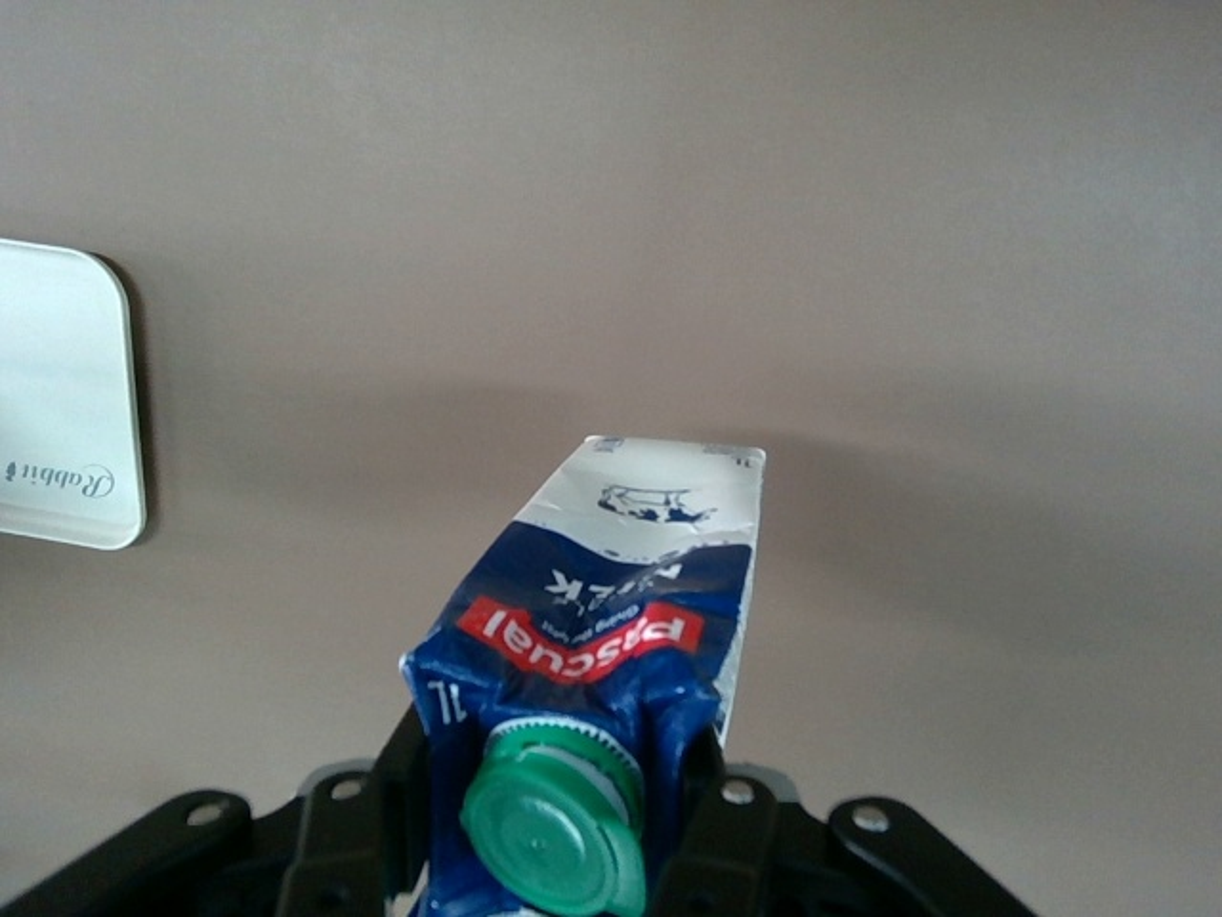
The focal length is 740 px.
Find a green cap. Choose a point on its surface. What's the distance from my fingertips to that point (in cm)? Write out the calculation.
Where the fingertips would meet: at (567, 730), depth ≈ 16.4 cm
Green cap: at (554, 807), depth ≈ 12.2 cm
Ahead = object depth − fingertip depth = 12.2 − 16.4 = -4.2 cm
Right of the fingertips ≈ 0.1 cm
Down from the fingertips ≈ -0.2 cm
Straight-line distance = √(ahead² + right² + down²) = √((-4.2)² + 0.1² + (-0.2)²) = 4.2 cm
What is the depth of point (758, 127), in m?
0.42
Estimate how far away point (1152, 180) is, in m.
0.41
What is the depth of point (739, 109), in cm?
42.3
